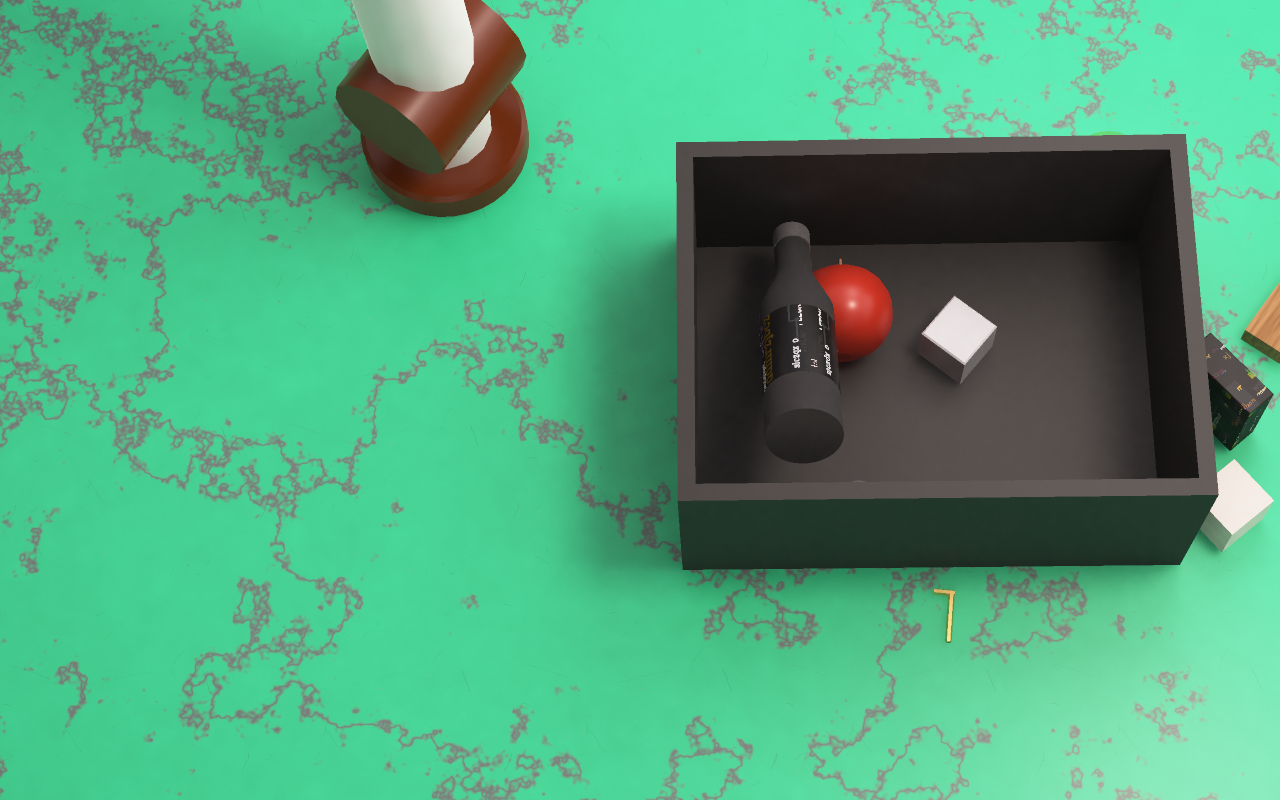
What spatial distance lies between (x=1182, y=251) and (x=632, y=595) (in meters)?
0.512

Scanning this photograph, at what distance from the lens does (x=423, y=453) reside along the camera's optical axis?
2006 millimetres

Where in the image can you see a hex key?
(949, 611)

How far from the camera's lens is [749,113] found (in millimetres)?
2111

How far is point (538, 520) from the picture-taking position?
1980 mm

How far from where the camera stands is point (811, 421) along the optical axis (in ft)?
5.971

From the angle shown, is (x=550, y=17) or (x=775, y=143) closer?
(x=775, y=143)

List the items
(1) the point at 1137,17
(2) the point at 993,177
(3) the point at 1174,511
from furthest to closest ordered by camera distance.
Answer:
(1) the point at 1137,17 > (2) the point at 993,177 > (3) the point at 1174,511

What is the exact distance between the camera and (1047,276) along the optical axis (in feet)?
6.691

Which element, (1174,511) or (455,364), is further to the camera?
(455,364)

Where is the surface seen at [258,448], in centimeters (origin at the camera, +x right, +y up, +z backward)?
(-31.7, -4.0, -201.3)

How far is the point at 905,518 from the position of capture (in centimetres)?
183.9

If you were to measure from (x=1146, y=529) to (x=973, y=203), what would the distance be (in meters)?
0.310

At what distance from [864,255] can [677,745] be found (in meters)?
0.451

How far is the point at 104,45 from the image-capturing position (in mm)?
2161

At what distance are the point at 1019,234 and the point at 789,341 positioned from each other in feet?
0.933

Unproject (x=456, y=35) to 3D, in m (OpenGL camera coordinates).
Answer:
(-0.144, 0.286, -1.901)

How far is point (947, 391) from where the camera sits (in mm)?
2005
